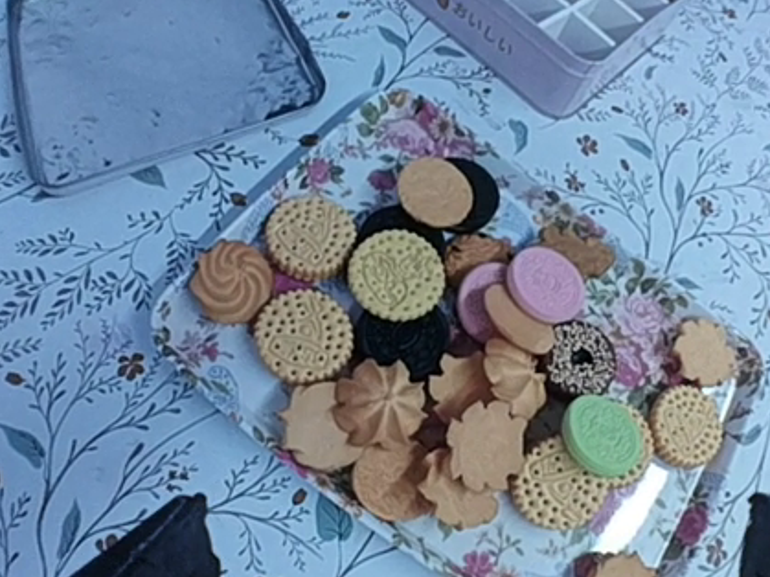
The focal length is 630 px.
Pulling the floral tray seen at column 520, row 566 toward the side edge of the photo it's farthest from: left or right? Answer: left
If this image is rotated 90 degrees counterclockwise, would the golden cookie seen at column 304, row 337 end up below or above the gripper? Answer: below
